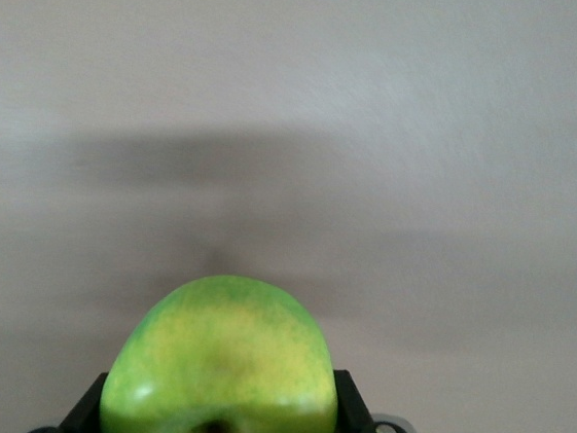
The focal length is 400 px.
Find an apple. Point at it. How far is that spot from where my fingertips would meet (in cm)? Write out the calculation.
Where the fingertips would meet: pixel (225, 382), depth ≈ 16.4 cm
Apple: pixel (220, 387), depth ≈ 10.8 cm
Ahead = object depth - fingertip depth = 10.8 - 16.4 = -5.6 cm
Right of the fingertips ≈ 0.2 cm
Down from the fingertips ≈ -1.9 cm
Total distance = √(ahead² + right² + down²) = √((-5.6)² + 0.2² + (-1.9)²) = 5.9 cm
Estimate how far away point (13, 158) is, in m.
0.253
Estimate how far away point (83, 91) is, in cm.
23.7
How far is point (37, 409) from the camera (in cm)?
30.3
